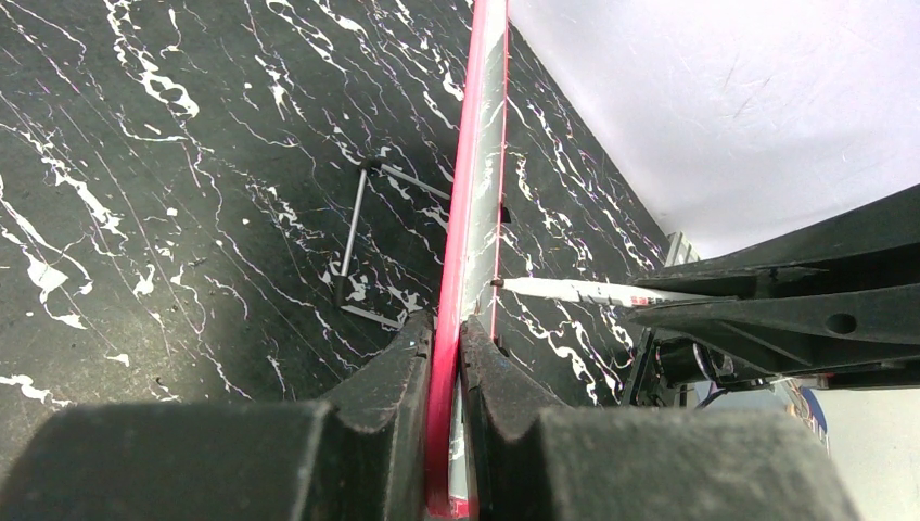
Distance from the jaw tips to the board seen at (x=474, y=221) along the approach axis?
0.023 metres

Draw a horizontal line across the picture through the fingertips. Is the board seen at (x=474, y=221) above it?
yes

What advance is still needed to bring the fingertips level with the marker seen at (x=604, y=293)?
0.047 metres

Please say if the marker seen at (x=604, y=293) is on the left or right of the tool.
right

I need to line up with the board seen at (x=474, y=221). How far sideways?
0.010 metres right

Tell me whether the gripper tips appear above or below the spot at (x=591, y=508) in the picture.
above

